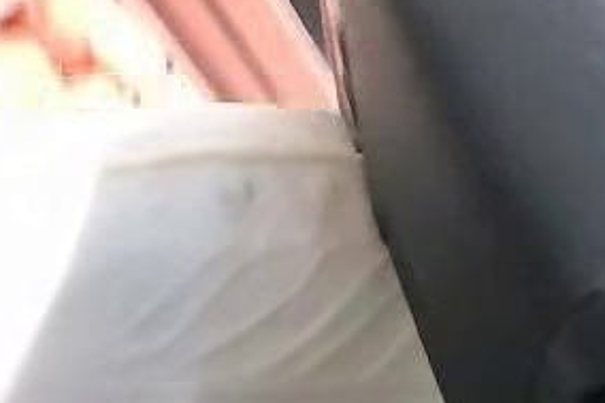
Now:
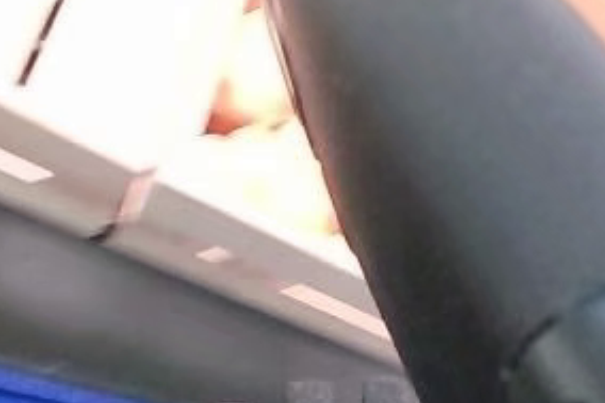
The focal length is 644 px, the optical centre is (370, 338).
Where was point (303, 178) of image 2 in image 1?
out of view
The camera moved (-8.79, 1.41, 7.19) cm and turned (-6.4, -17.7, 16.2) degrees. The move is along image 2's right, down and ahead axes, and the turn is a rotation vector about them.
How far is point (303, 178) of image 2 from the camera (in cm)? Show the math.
Match in image 1: out of view, so can't triangulate
Depth by eye ~ 37.6 cm
